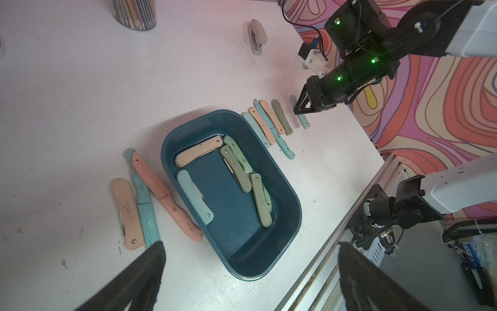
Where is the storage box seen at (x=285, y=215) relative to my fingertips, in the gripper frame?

7.0 centimetres to the right, 16.1 centimetres down, 18.4 centimetres forward

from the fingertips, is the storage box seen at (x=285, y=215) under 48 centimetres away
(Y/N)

Y

